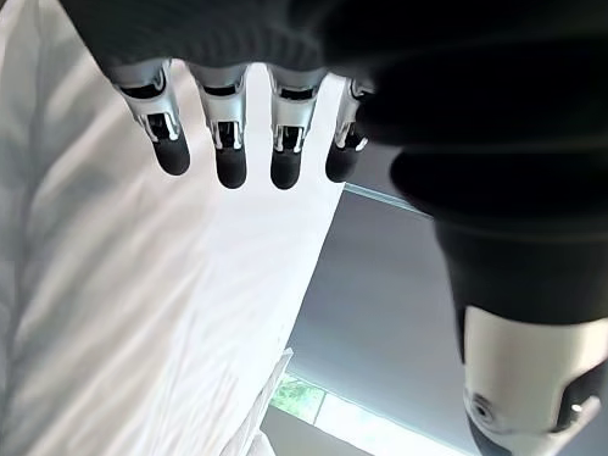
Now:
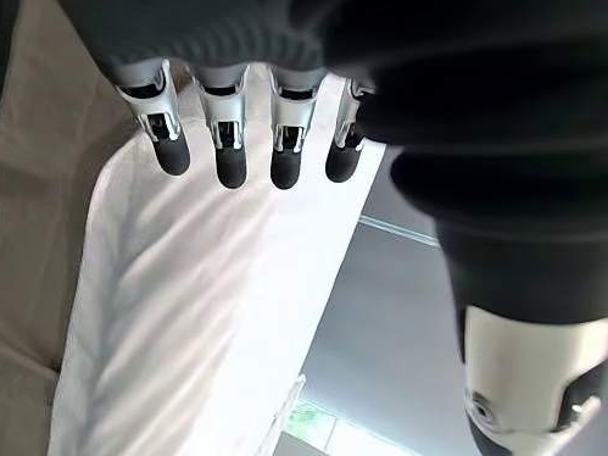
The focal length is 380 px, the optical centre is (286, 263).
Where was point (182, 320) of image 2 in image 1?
[118, 253]
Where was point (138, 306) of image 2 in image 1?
[55, 233]
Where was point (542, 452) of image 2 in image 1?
on the gripper
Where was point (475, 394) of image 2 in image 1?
on the gripper
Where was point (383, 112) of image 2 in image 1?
on the gripper
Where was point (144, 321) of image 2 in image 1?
[66, 253]
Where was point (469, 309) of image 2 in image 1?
on the gripper
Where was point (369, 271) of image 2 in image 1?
[359, 238]
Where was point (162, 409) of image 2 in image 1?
[101, 369]
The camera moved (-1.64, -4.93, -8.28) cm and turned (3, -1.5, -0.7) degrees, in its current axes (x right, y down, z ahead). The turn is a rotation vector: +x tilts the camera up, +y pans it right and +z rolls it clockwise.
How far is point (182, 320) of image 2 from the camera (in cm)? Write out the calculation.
Match in image 1: (118, 253)
Lens distortion: small
Corrected for the turn = (118, 253) rotated by (-3, 1.5, 0.7) degrees = (130, 271)
Shift in x = 130 - 182 = -52 px
Pixels from centre = 130 - 286 = -156 px
Depth = (focal length · move right - pixels from centre · move ahead) / shift = (380 · (-1.64) - (-156) · (-8.28)) / (-52) = (-623.2 - 1291.68) / (-52) = -1914.88 / (-52) = 36.8 cm
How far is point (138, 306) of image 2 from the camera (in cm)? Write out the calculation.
Match in image 1: (55, 233)
Lens distortion: small
Corrected for the turn = (55, 233) rotated by (-3, 1.5, 0.7) degrees = (69, 251)
Shift in x = 69 - 138 = -69 px
Pixels from centre = 69 - 286 = -217 px
Depth = (focal length · move right - pixels from centre · move ahead) / shift = (380 · (-1.64) - (-217) · (-8.28)) / (-69) = (-623.2 - 1796.76) / (-69) = -2419.96 / (-69) = 35.1 cm
